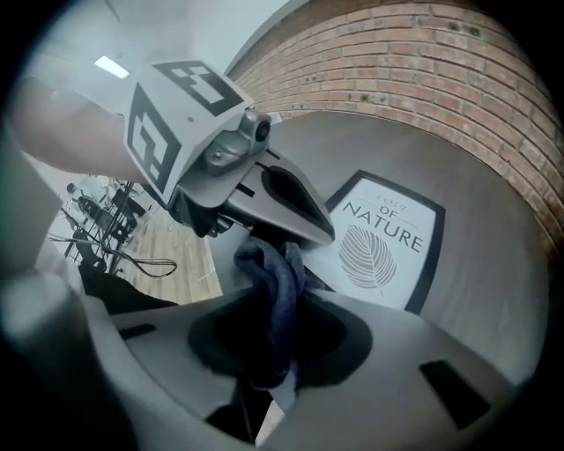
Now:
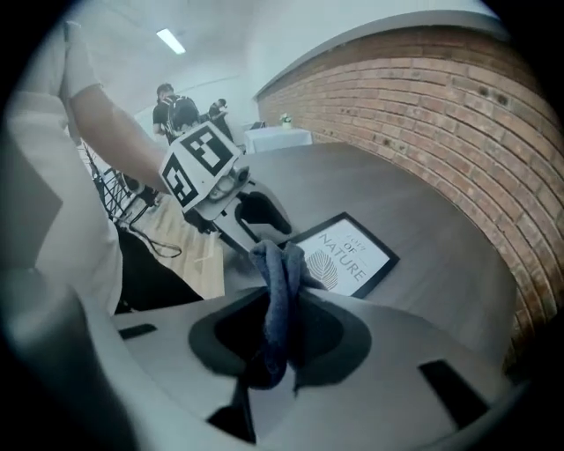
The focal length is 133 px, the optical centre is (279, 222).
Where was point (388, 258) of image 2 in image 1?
[434, 212]
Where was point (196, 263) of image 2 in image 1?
[200, 282]
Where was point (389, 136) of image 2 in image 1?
[366, 91]
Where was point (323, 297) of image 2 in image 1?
on the gripper
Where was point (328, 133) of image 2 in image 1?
[298, 107]
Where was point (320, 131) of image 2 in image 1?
[288, 108]
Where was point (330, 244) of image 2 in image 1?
[363, 214]
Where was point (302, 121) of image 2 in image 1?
[267, 104]
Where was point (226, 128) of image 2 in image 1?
hidden
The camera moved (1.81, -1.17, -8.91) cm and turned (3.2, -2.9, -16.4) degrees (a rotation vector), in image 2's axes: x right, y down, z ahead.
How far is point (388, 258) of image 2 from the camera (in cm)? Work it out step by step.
Same point in image 1: (434, 212)
Lens distortion: too large to triangulate
Estimated depth ~ 20.1 cm
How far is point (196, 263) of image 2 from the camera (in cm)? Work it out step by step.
Same point in image 1: (200, 282)
Lens distortion: too large to triangulate
Estimated depth ~ 114.1 cm
